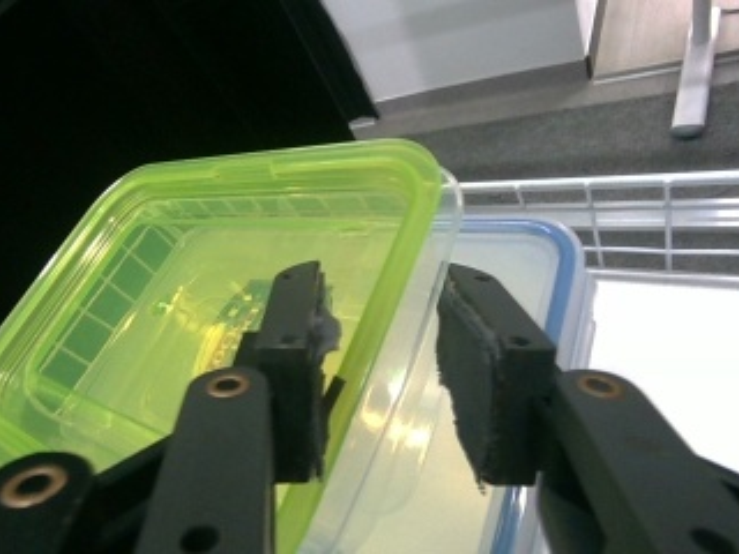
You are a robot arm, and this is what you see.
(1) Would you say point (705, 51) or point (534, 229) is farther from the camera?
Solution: Point (705, 51), I'd say.
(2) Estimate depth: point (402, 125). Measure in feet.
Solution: Its depth is about 6.1 feet.
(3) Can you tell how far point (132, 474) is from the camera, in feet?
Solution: Looks like 0.2 feet.
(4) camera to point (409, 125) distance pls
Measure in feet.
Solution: It's roughly 6.1 feet from the lens.
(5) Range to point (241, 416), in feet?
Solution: I'd estimate 0.2 feet.
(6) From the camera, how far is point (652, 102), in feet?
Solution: Looks like 4.7 feet.
